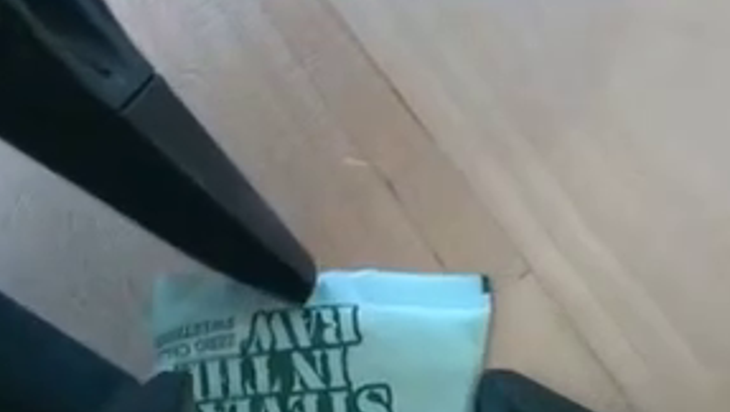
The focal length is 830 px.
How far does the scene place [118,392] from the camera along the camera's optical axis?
113 millimetres

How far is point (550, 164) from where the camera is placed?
4.29 inches

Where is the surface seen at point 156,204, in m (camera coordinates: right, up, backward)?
(-0.025, 0.000, -0.095)

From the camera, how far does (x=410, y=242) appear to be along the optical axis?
112mm

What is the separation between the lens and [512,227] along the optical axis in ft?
0.355

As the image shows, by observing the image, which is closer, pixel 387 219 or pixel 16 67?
pixel 16 67

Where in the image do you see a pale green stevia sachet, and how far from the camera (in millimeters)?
(321, 395), 105 millimeters

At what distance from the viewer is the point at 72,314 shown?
130 mm

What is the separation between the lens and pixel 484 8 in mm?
119

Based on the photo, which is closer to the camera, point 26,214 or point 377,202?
point 377,202

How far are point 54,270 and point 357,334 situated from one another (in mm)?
60

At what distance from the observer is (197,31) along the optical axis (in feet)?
0.447

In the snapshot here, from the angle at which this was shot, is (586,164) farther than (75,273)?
No

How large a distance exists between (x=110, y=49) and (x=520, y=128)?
0.175ft

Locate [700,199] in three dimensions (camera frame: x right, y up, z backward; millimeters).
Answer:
(39, 0, -101)

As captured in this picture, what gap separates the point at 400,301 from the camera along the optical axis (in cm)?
10.4

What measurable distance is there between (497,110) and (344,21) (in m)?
0.029
